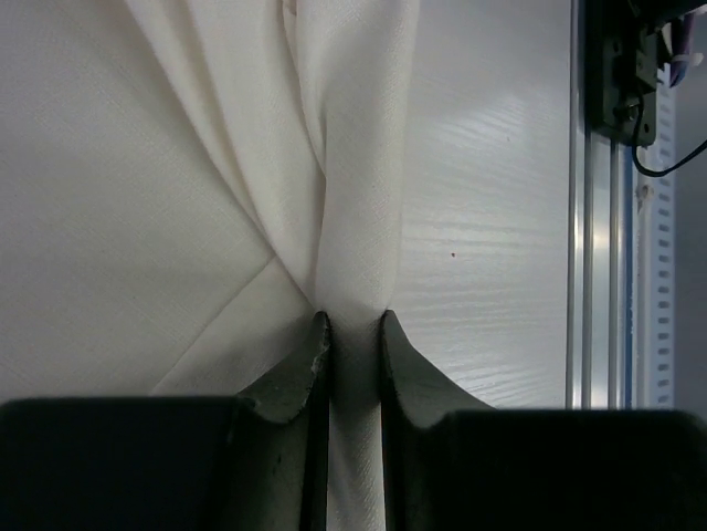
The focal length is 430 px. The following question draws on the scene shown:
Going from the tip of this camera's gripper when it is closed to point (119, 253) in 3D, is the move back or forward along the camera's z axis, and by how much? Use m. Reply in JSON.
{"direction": "back", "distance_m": 0.030}

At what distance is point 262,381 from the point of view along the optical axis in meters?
0.09

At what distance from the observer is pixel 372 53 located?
0.519 feet

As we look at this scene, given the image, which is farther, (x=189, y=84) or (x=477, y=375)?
(x=477, y=375)

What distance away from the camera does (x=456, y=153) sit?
0.20m

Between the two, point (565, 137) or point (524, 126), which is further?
point (565, 137)

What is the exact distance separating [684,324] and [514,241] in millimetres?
212

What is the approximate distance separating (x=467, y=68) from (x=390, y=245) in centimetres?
10.5

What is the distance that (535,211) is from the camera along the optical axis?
0.23 m

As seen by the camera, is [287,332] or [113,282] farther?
[287,332]

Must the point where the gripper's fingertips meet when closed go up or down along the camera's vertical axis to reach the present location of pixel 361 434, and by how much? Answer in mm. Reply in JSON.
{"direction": "down", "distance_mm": 36}

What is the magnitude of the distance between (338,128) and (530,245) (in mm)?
128

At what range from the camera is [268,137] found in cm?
14.3

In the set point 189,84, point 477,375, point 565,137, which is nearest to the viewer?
point 189,84

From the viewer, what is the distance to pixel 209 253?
0.13m

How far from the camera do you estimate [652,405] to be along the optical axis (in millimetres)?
296

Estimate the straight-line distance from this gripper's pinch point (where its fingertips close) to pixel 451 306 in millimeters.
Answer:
60

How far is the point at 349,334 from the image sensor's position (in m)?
0.14

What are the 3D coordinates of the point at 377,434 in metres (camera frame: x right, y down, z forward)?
(0.006, 0.056, 0.144)

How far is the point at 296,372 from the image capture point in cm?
9.5

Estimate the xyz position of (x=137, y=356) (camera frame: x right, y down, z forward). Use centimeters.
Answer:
(-6.3, 2.5, 12.1)

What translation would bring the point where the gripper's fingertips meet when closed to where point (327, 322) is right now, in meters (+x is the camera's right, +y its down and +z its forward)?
(-0.008, -0.001, -0.012)

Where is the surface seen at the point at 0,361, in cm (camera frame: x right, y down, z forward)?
(-8.8, 2.3, 10.5)

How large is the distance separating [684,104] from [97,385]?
41.5 cm

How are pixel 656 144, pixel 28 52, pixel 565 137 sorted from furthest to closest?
1. pixel 656 144
2. pixel 565 137
3. pixel 28 52

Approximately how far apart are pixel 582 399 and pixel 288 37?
0.24 meters

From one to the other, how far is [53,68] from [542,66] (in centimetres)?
22.6
